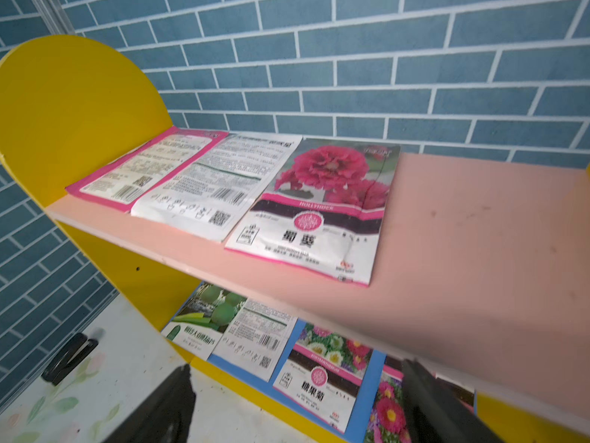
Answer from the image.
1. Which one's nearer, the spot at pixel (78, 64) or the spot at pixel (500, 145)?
spot at pixel (78, 64)
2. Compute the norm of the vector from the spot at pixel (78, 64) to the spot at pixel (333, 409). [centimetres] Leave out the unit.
50.0
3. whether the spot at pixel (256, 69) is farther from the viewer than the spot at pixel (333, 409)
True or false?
true
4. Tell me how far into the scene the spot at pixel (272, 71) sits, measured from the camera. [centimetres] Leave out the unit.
45.7
